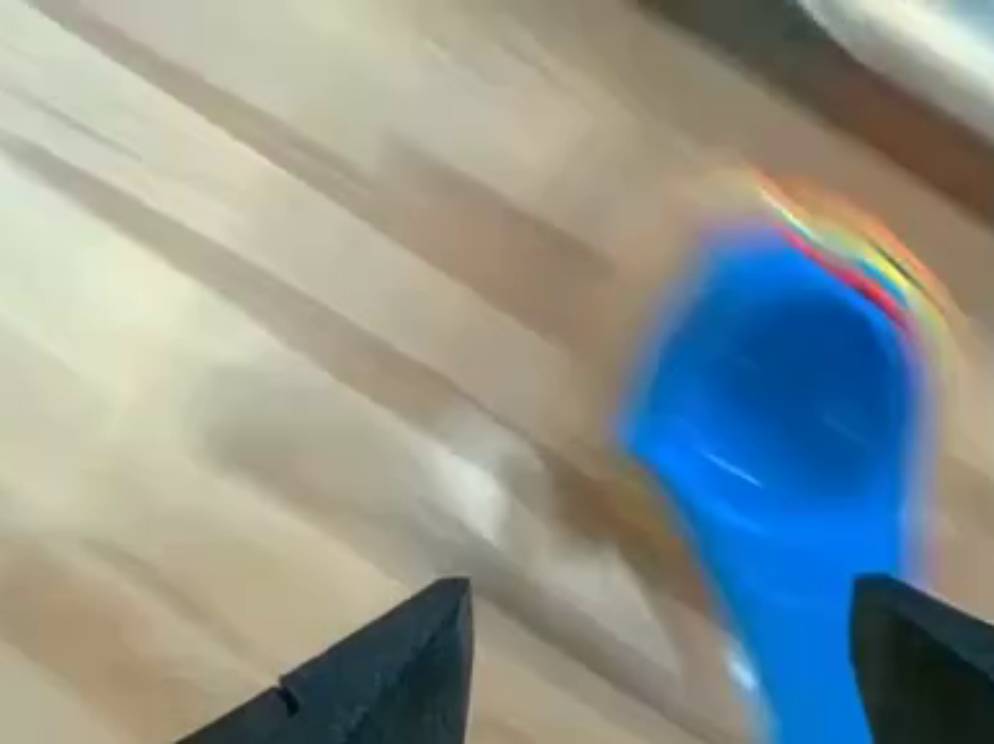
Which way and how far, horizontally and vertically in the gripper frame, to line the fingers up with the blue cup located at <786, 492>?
You'd move 4.3 centimeters right and 3.2 centimeters down.

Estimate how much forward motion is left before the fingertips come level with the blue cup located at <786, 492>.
12.0 centimeters or so.

